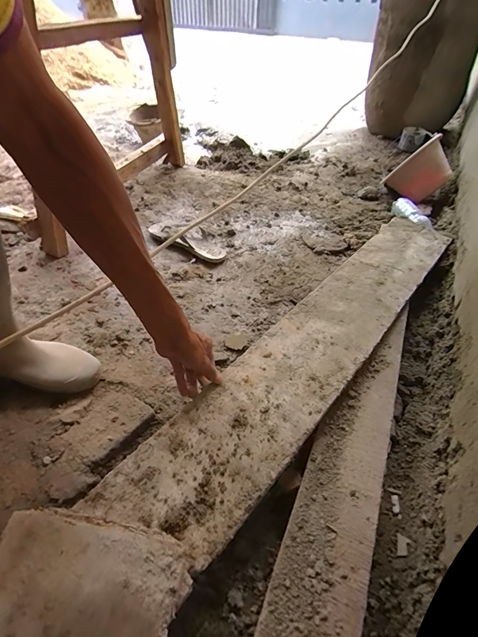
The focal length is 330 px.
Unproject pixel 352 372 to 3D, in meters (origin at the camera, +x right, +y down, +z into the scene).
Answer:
(0.213, 0.102, 0.631)

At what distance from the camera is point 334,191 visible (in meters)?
1.437

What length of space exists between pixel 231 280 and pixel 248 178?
2.199 ft

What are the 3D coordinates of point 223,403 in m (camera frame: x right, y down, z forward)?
(-0.025, 0.143, 0.561)

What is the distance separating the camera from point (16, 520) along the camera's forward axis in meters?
0.428

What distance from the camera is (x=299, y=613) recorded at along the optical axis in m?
0.401

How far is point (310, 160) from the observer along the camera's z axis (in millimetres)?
1681

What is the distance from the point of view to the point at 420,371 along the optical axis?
75.3 centimetres

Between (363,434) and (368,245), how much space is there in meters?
0.582

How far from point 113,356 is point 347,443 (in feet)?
1.633

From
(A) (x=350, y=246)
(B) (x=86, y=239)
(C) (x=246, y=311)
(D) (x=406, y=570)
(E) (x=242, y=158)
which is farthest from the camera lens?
(E) (x=242, y=158)

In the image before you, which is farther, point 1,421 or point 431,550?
point 1,421

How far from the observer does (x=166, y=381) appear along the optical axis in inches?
27.25

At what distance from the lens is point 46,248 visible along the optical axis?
938 millimetres

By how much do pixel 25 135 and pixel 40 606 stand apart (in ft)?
1.566

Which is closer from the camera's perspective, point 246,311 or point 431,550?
point 431,550

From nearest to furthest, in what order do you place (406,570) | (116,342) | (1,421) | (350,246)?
(406,570) → (1,421) → (116,342) → (350,246)

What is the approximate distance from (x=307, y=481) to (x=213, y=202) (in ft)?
3.446

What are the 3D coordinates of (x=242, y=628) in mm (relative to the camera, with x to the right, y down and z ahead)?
(5, 399, 430)

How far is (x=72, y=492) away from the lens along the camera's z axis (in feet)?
1.631

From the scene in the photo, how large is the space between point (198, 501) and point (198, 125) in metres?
2.256

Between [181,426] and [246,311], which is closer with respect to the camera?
[181,426]

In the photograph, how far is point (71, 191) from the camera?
1.129 feet
